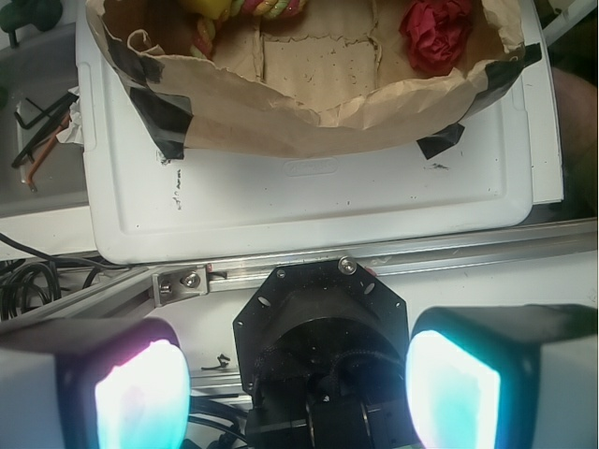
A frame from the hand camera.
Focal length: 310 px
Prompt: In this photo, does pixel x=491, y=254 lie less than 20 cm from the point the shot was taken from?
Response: No.

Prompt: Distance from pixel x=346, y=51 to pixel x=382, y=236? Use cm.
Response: 17.9 cm.

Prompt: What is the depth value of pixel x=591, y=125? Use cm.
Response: 45.1 cm.

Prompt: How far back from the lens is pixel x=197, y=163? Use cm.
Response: 30.0 cm.

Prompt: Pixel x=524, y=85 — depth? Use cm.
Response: 29.2 cm.

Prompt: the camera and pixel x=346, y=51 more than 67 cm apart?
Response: No.

